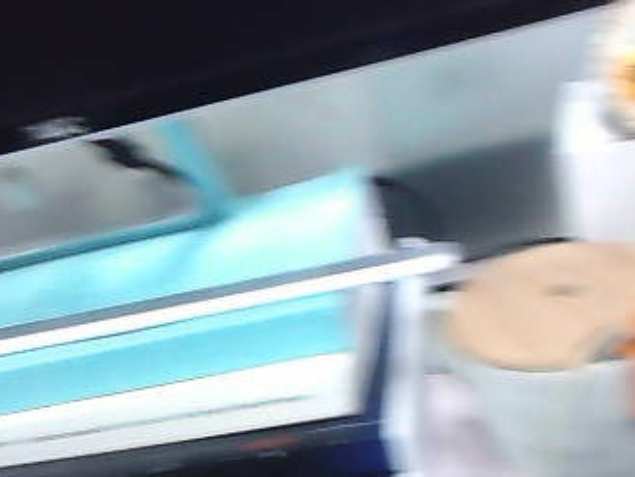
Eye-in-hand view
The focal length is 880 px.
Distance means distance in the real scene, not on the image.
range the spot at [172, 365] to the spot at [323, 109] = 9.4 inches
distance camera to the spot at [211, 180] = 19.8 inches
camera range to the spot at [305, 317] = 15.2 inches
the spot at [375, 338] to the spot at [587, 257] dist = 4.5 inches
camera depth of the spot at [172, 365] = 15.8 inches
the spot at [587, 257] camera depth = 15.2 inches
front-most of the spot at [392, 447], the spot at [375, 338] = The spot at [392, 447]
